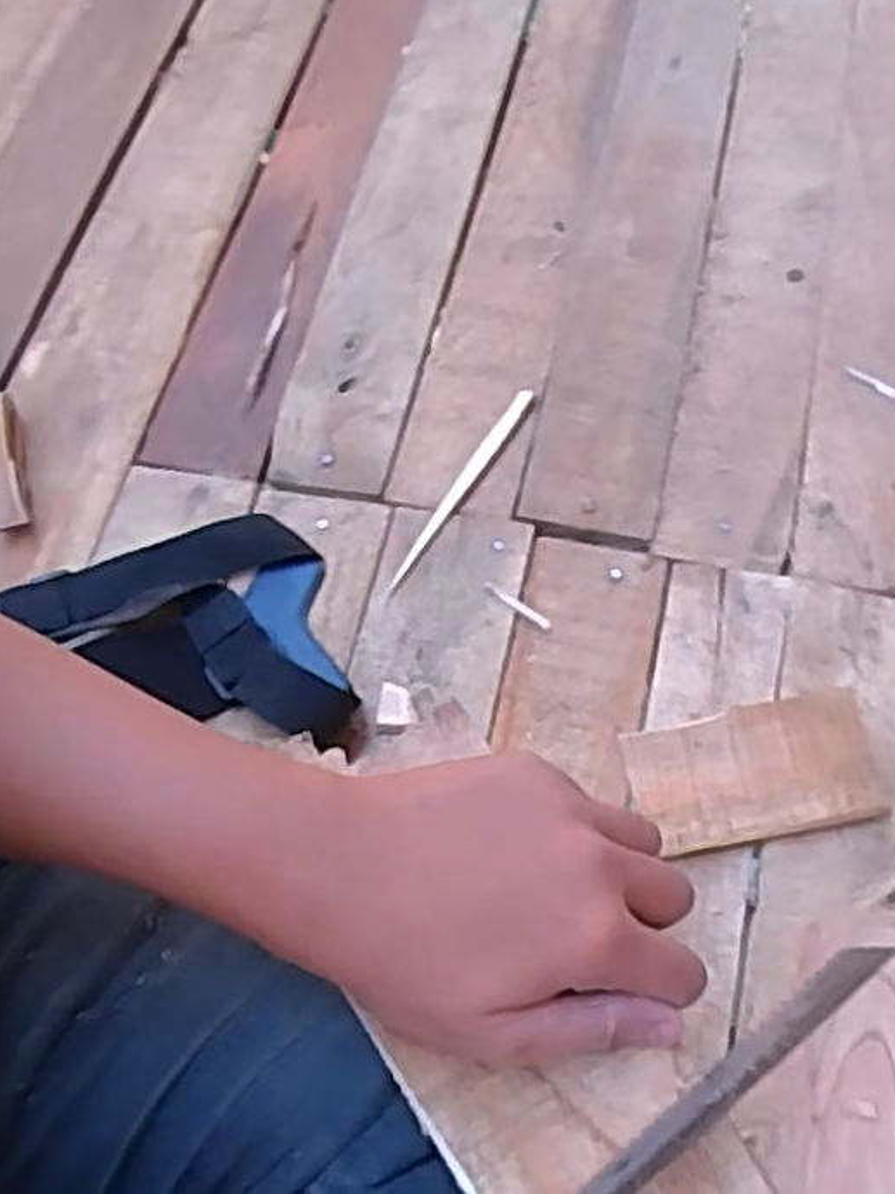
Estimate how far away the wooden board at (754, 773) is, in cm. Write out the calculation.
Opposite edges: (630, 801), (871, 753)
True size ≈ 13.8 cm
Size in pixels = √((871 − 630)² + (801 − 753)²) = 246 px
Focal length ≈ 1130 px
Distance from the camera = focal length × true size ÷ size in pixels = 1130 × 13.8 ÷ 246 = 63.4 cm
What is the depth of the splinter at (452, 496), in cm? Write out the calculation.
Opposite edges: (532, 389), (382, 596)
True size ≈ 16.8 cm
Size in pixels = √((532 − 382)² + (596 − 389)²) = 256 px
Distance from the camera = focal length × true size ÷ size in pixels = 1130 × 16.8 ÷ 256 = 74.2 cm
